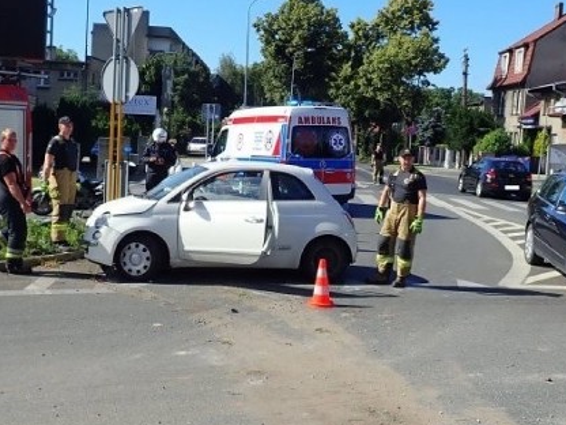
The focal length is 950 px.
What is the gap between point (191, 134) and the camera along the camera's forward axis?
73687 mm

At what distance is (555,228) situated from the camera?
12.3 meters

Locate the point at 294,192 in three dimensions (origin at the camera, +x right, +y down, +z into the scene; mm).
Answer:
(134, -233, 11236)

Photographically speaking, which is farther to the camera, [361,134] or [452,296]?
[361,134]

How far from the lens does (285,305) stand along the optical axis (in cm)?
980

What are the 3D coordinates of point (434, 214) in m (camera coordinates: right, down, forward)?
(3.74, 0.05, 23.74)

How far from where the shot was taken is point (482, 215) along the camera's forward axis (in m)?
24.3

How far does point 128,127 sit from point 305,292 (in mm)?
23427

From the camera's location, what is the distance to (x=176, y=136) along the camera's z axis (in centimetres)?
5229

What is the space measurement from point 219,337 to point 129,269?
2.93 metres

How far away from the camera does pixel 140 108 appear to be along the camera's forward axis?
691 inches

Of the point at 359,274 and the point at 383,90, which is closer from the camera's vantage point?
the point at 359,274

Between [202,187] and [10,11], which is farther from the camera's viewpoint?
[10,11]

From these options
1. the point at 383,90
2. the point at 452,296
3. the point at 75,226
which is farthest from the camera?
the point at 383,90

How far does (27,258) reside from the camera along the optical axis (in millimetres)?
11987

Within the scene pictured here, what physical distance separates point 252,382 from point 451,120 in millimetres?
58846

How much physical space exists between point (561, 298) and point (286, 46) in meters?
45.8

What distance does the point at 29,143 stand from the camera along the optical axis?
16.3 metres

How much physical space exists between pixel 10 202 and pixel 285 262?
130 inches

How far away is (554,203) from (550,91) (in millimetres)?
48965

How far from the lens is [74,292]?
405 inches

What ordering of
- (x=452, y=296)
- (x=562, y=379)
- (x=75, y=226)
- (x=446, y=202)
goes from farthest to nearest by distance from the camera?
(x=446, y=202), (x=75, y=226), (x=452, y=296), (x=562, y=379)

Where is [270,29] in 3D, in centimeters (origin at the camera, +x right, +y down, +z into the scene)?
(-76, -1063, 5532)
